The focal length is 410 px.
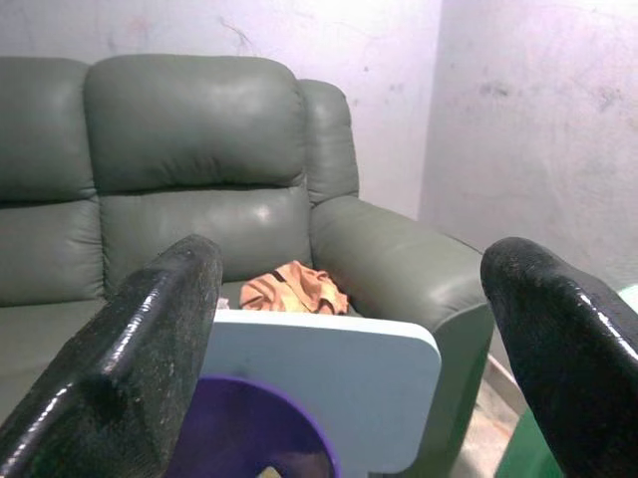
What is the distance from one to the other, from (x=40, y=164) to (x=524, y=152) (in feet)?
3.954

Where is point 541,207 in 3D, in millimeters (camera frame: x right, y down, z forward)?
(569, -67, 1024)

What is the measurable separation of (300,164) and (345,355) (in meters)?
0.743

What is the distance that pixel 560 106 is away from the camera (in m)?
0.957

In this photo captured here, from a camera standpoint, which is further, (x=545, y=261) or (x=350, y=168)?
(x=350, y=168)

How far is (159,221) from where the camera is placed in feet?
3.309

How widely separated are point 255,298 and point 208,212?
287 millimetres

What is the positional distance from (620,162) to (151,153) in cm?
105.3

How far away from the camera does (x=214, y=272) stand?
9.4cm

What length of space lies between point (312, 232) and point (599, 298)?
1.049 meters

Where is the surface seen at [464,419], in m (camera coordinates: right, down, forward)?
(0.315, 0.401, 0.868)

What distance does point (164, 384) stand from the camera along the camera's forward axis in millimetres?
68

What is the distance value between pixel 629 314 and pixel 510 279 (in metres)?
0.024

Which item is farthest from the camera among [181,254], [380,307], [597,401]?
[380,307]

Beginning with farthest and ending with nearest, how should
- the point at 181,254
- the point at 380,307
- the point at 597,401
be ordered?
the point at 380,307 > the point at 181,254 > the point at 597,401

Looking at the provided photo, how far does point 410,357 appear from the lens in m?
0.470

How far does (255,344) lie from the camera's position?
0.473 m

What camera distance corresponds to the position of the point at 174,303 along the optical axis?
7.0 cm

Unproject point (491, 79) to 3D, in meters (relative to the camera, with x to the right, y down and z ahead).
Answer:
(0.504, -0.449, 1.168)

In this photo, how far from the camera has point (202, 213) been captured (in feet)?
3.399

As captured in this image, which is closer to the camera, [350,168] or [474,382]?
[474,382]

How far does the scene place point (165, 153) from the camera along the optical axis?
998 mm

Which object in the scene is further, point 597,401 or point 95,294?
point 95,294
